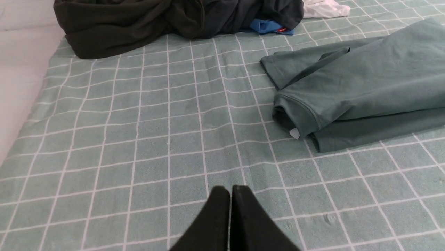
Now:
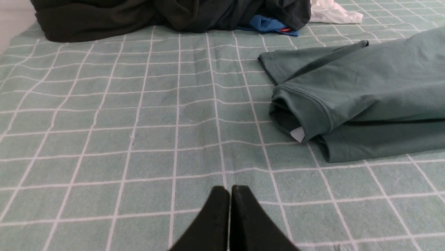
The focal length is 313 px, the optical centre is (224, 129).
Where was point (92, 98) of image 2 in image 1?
[130, 112]
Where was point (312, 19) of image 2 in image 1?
[305, 15]
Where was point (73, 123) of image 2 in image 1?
[121, 135]
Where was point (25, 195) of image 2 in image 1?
[101, 196]
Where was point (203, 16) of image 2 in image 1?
[209, 25]
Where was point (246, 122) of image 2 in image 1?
[254, 124]
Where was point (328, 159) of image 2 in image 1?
[319, 151]
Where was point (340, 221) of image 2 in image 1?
[328, 197]
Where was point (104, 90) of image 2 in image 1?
[138, 104]
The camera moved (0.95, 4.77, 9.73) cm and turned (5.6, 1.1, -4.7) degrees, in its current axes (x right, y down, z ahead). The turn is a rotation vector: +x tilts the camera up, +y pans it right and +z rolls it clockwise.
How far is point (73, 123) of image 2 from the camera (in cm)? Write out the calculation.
Match in image 1: (121, 135)
Lens distortion: small
Corrected for the turn = (121, 135) rotated by (-5.6, -1.1, 4.7) degrees = (112, 157)
Shift in x = 112 - 73 = 39 px
Pixels from centre = 112 - 224 = -112 px
Depth = (focal length * move right - pixels from centre * move ahead) / shift = (313 * 0.95 - (-112) * 9.73) / 39 = (297.35 - (-1089.76)) / 39 = 1387.11 / 39 = 35.6 cm
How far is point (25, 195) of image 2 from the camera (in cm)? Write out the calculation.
Match in image 1: (101, 196)
Lens distortion: small
Corrected for the turn = (101, 196) rotated by (-5.6, -1.1, 4.7) degrees = (84, 218)
Shift in x = 84 - 25 = 59 px
Pixels from centre = 84 - 224 = -140 px
Depth = (focal length * move right - pixels from centre * move ahead) / shift = (313 * 0.95 - (-140) * 9.73) / 59 = (297.35 - (-1362.2)) / 59 = 1659.55 / 59 = 28.1 cm
